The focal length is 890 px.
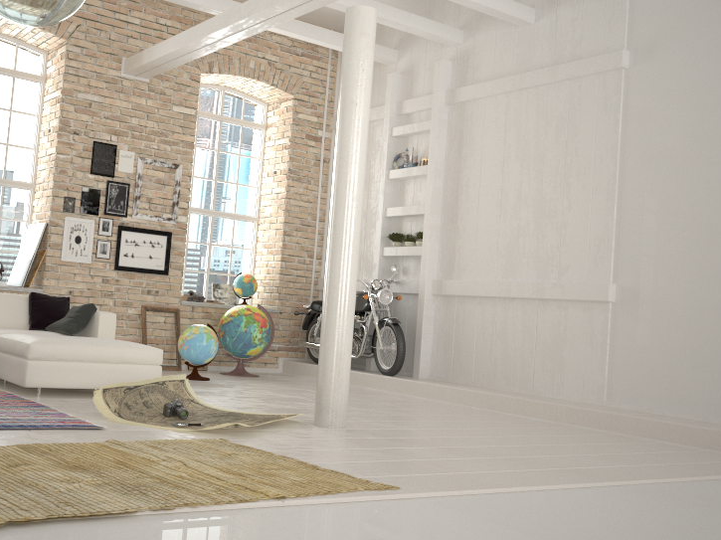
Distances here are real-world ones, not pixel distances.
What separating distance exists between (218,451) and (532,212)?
18.1 ft

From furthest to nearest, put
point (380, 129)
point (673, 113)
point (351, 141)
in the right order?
point (380, 129) → point (673, 113) → point (351, 141)

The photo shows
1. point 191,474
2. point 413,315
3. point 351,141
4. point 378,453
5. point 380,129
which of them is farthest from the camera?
point 380,129

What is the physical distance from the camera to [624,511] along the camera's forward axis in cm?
441

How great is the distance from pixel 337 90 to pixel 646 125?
16.3ft

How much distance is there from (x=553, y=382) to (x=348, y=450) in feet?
13.7

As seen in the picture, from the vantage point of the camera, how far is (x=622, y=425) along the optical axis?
775cm

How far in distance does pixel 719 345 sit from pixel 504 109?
11.5ft

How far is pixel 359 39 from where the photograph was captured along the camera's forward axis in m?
6.54

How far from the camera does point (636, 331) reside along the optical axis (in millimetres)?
8395

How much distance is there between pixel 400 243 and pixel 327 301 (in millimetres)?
4581

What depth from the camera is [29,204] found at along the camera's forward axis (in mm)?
10321

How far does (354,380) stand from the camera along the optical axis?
10575 mm

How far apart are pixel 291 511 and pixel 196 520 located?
18.5 inches

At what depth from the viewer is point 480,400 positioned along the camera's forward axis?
9002 mm

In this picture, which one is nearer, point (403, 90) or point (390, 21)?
point (390, 21)

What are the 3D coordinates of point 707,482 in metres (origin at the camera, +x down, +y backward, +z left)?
(1.29, -5.63, -2.09)

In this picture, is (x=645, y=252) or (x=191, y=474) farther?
(x=645, y=252)

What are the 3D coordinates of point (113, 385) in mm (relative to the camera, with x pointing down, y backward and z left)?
(789, -5935, 1682)

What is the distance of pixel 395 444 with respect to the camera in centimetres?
588

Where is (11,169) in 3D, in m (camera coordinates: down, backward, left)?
(-1.19, -10.20, 4.15)

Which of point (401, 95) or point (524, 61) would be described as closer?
point (524, 61)

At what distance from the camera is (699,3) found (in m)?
8.22
